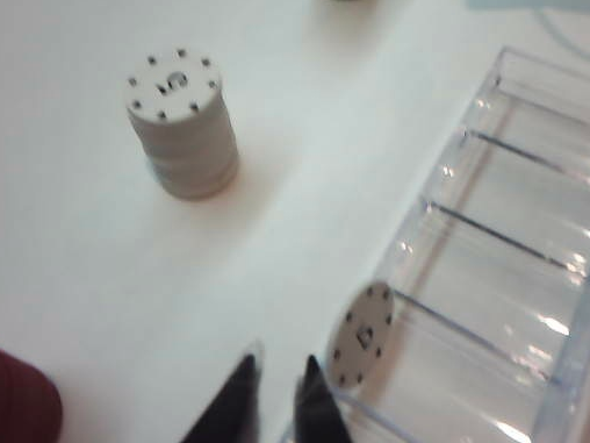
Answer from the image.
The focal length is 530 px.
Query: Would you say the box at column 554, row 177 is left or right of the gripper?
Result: Right
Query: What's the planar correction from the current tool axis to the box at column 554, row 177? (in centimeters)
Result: 10.6 centimeters to the right; 3.7 centimeters down
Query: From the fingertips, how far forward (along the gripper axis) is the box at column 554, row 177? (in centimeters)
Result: 13.6 centimeters
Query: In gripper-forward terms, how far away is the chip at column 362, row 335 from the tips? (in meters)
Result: 0.066 meters
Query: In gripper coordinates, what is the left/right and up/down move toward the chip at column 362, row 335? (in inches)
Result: 0.8 inches to the right; 2.4 inches down
